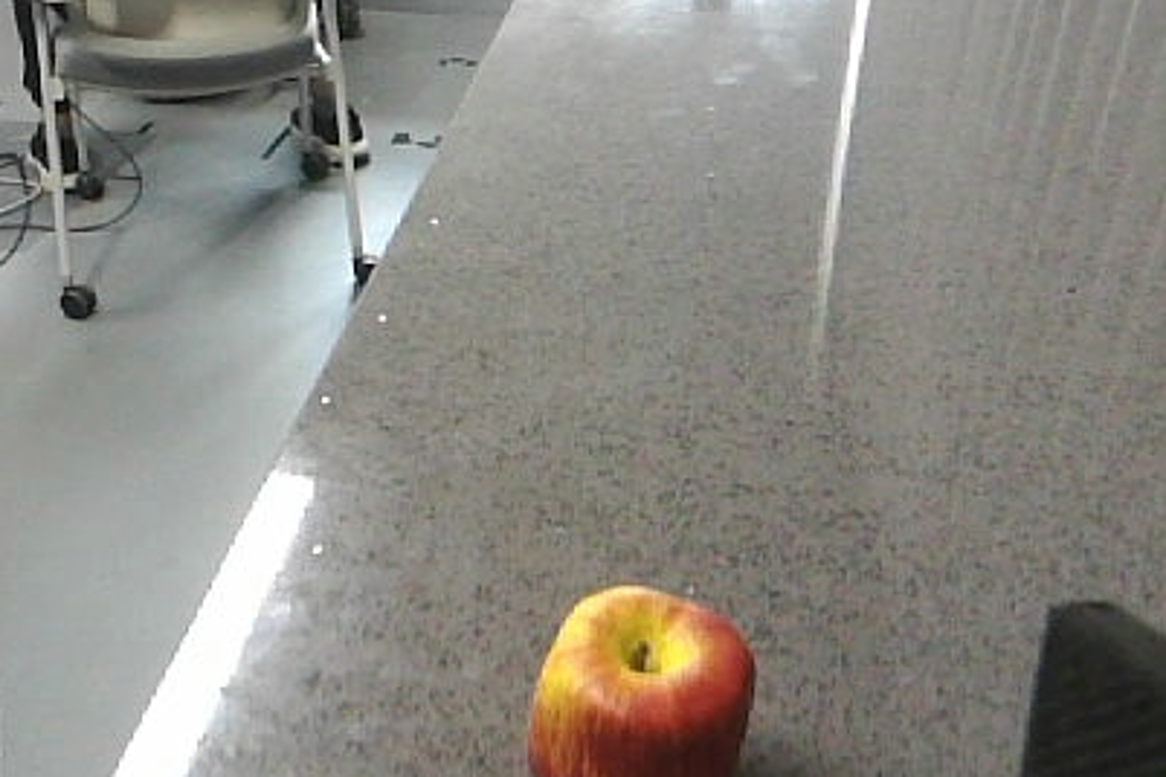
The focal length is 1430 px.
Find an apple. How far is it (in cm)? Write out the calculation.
Position in the image: (648, 676)
Opposite edges: (534, 692), (739, 747)
Span in the image = √((739 − 534)² + (747 − 692)²) = 212 px
Physical span ≈ 6.1 cm
Distance from the camera = focal length × physical span / span in the image = 1430 × 6.1 / 212 = 41.1 cm
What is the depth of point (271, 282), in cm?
261.8
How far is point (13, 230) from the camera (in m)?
2.802
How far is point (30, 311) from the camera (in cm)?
251.1
